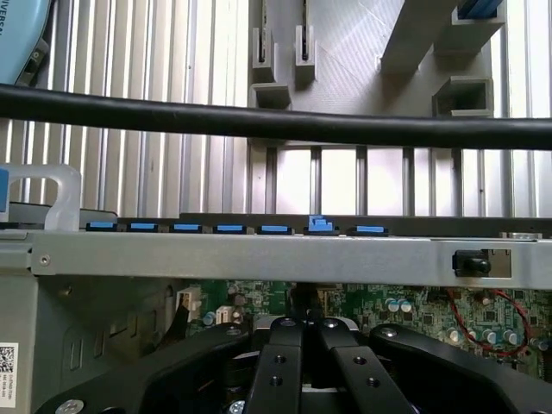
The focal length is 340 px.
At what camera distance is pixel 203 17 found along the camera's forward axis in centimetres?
31.8

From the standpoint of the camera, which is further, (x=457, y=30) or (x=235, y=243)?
(x=457, y=30)

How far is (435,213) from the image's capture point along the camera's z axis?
0.29m

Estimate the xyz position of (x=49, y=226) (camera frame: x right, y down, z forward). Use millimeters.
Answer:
(-108, 7, 160)

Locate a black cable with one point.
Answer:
[276, 125]

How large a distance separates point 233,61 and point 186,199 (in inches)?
5.26

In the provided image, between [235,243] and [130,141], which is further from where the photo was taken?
[130,141]

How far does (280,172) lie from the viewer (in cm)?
30.2

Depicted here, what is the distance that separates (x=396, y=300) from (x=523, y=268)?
0.507 feet

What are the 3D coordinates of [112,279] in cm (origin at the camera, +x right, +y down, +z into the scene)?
(-9.2, 3.9, 19.1)

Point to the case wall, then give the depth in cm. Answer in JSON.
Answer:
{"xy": [260, 257], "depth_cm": 12.5}

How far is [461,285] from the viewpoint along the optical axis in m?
0.12

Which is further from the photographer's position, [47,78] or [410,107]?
[47,78]

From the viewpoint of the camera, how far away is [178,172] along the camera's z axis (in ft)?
1.02

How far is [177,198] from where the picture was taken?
0.31m

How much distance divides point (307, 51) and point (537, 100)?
19.9 cm

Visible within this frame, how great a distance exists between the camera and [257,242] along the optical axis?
126 mm

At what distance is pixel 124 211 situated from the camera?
31.2 centimetres

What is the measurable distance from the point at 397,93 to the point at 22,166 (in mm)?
273
